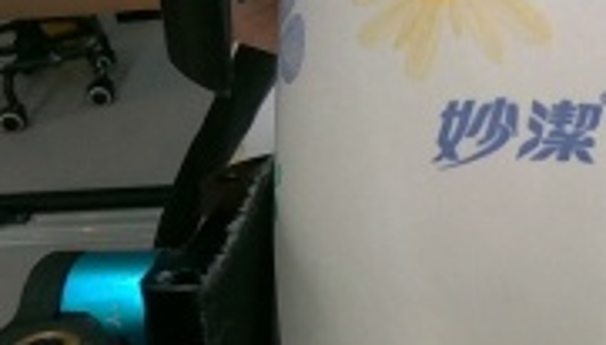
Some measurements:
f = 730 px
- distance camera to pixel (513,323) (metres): 0.070
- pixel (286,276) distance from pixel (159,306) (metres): 0.018
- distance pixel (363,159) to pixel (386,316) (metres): 0.018
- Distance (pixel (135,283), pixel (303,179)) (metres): 0.022
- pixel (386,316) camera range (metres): 0.076
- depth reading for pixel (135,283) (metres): 0.085
